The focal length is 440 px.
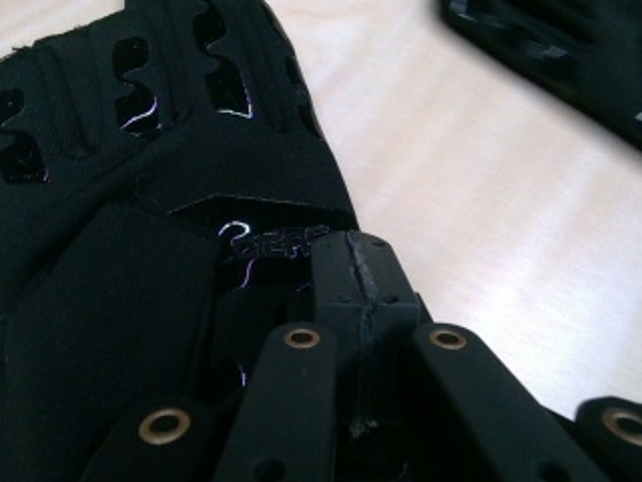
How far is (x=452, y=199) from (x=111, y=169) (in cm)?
9.6

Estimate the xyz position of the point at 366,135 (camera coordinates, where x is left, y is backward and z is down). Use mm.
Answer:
(-14, -139, -34)

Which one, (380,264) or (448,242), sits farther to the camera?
(448,242)

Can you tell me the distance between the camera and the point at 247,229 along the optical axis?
97mm

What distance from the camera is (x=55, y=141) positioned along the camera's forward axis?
0.100 meters

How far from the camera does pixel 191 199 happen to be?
0.318 feet

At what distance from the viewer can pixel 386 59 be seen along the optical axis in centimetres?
15.2

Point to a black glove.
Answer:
[145, 252]

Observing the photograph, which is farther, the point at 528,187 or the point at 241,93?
the point at 528,187

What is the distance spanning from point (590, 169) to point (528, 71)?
0.040m

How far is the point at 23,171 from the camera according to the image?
95mm

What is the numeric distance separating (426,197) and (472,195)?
0.015 m

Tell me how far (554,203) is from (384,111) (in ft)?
0.204

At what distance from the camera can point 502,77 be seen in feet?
0.514

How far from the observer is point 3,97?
11.1cm

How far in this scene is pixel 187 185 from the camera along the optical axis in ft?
0.324

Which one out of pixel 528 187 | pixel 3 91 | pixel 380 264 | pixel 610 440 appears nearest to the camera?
pixel 610 440

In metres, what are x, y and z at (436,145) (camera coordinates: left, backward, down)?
(-0.037, -0.142, -0.031)
